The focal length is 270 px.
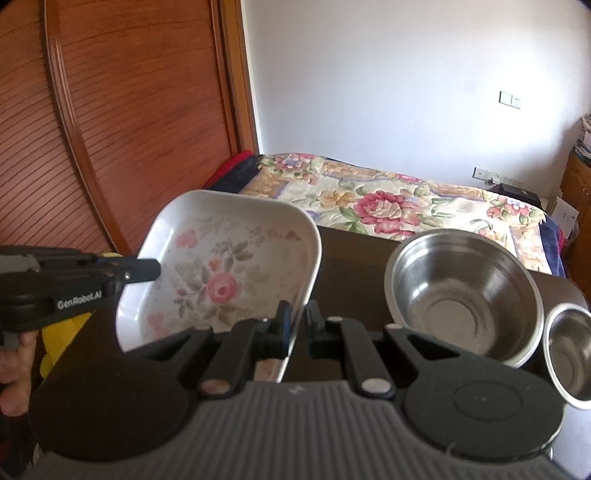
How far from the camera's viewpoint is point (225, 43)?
33.89 inches

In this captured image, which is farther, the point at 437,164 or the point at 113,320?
the point at 437,164

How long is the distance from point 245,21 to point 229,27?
0.184 m

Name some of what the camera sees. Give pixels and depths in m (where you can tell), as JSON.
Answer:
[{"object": "small bowl", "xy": [571, 351]}, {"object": "large bowl", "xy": [462, 288], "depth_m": 0.259}]

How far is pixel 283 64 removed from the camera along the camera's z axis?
1.673m

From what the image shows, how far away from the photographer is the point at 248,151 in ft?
4.005

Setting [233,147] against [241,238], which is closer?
[241,238]

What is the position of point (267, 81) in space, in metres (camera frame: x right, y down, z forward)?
(-0.248, -1.245, 1.808)

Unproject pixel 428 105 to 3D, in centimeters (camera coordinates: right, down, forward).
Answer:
(84.5, -90.5, 146.5)

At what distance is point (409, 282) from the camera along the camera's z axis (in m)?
0.260

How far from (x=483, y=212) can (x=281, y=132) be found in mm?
1644

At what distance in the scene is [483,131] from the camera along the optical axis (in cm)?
137.3

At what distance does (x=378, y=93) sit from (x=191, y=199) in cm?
179.5

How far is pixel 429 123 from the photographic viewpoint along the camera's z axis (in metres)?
1.542

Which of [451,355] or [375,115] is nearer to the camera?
[451,355]

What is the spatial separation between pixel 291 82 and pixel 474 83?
1291 millimetres

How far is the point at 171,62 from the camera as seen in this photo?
2.305 ft

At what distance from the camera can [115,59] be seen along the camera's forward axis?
1.683 feet
